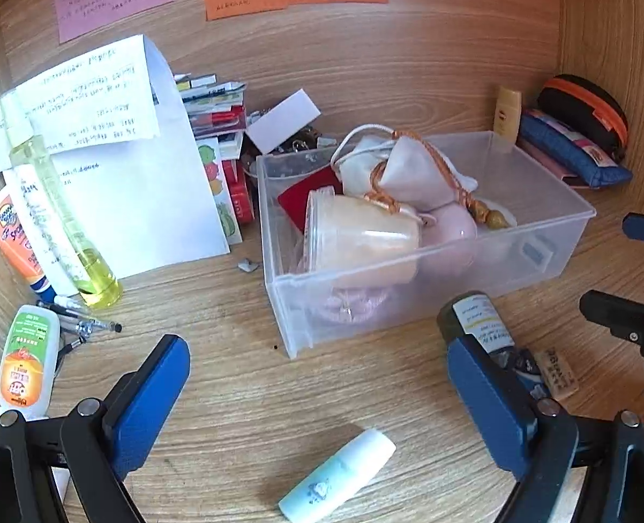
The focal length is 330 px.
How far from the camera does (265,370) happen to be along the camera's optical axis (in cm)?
21.5

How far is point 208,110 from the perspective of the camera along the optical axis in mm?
229

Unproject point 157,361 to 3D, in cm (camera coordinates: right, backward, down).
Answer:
(-4.9, -8.7, 3.1)

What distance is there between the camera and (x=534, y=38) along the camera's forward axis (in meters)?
0.34

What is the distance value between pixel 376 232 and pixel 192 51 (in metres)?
0.29

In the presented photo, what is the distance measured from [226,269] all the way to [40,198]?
0.18 m

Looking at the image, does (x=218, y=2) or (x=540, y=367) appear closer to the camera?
(x=540, y=367)

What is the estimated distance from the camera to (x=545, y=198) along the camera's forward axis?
0.811 ft

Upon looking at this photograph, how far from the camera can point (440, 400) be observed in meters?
0.19

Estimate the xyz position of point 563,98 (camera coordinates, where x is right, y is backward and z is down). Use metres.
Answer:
(0.343, -0.329, -0.224)

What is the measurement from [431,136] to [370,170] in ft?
0.49

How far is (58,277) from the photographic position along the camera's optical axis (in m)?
0.26

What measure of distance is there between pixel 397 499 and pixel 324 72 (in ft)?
1.32

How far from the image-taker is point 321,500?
0.14m

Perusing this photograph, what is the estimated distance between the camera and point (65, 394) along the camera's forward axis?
0.20m

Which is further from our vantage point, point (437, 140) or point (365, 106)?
point (365, 106)

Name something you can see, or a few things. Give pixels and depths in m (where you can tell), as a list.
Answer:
- dark green bottle [477,321]: 0.181 m
- white sheets [94,109]: 0.164 m
- clear bin [555,243]

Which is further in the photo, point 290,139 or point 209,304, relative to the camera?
point 290,139
